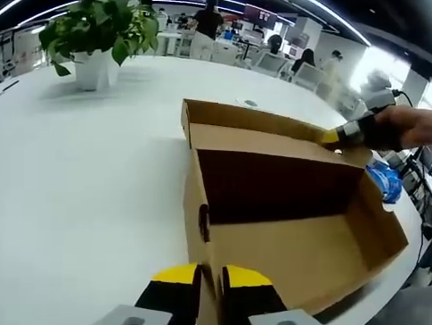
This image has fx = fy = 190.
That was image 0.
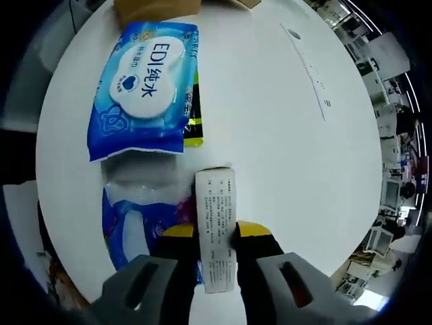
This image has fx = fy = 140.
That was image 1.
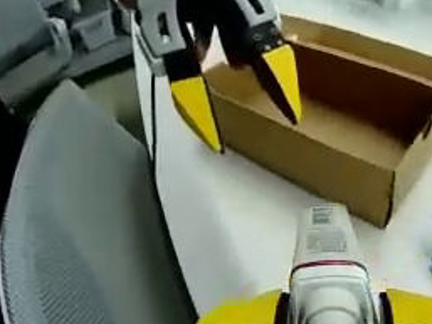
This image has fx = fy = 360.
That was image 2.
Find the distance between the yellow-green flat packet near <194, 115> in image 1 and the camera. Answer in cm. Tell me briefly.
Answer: Estimated at 15 cm.
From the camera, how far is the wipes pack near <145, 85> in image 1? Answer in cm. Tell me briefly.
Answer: The camera is 11 cm from the wipes pack near <145, 85> in image 1.
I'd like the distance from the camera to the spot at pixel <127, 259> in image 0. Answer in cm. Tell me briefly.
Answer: It's about 16 cm away.
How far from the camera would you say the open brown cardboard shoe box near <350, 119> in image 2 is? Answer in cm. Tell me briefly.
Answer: Depth: 47 cm.
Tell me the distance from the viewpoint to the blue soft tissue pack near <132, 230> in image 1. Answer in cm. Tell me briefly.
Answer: It's roughly 9 cm from the lens.
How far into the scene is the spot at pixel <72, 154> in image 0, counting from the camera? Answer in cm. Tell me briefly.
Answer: Estimated at 25 cm.
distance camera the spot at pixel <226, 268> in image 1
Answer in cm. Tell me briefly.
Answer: It's 9 cm away.
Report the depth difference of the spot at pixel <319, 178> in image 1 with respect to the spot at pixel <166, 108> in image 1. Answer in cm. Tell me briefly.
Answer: Roughly 8 cm farther from the camera.
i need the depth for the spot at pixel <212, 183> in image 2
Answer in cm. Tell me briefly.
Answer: Maybe 45 cm.
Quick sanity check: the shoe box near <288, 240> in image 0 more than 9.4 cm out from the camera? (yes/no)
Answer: yes
